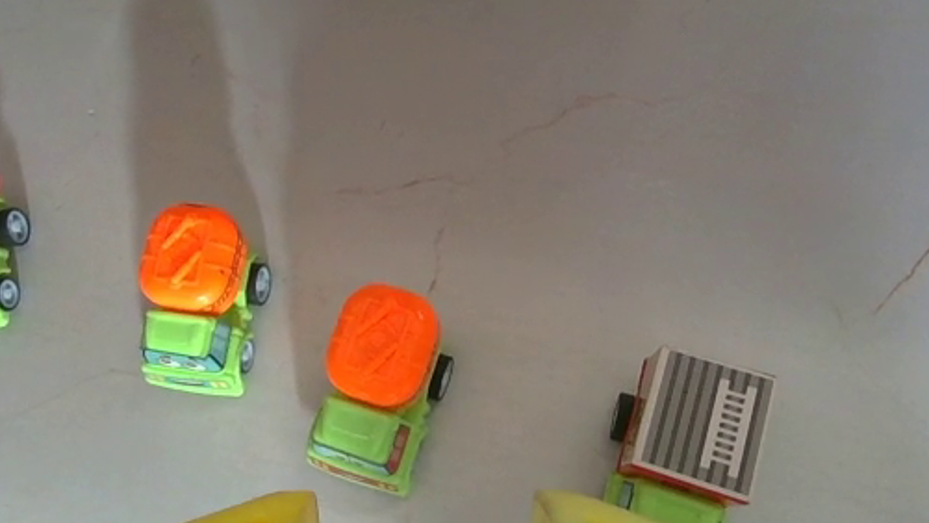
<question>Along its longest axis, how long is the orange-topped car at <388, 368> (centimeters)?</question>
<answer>5.1 centimeters</answer>
